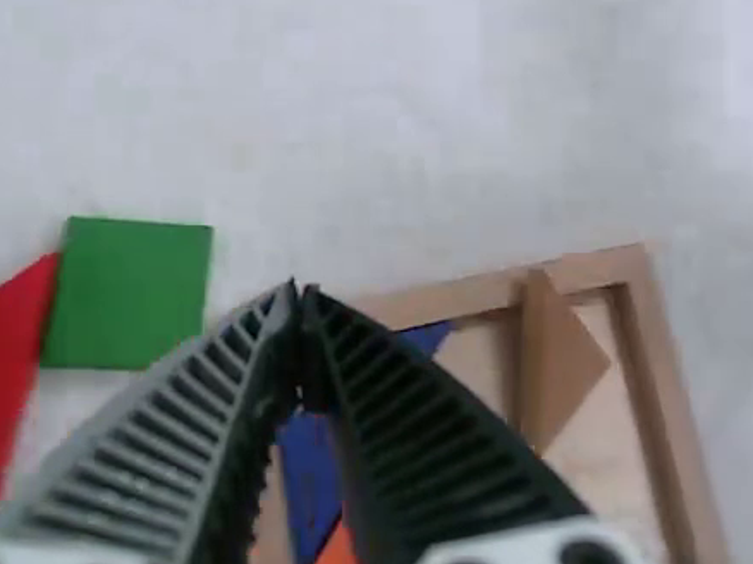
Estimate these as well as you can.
(1) Is the green square small enough across to fit a 2 cm opening? Answer yes or no.
Solution: no
(2) Camera distance of the green square, in cm?
Solution: 18.3
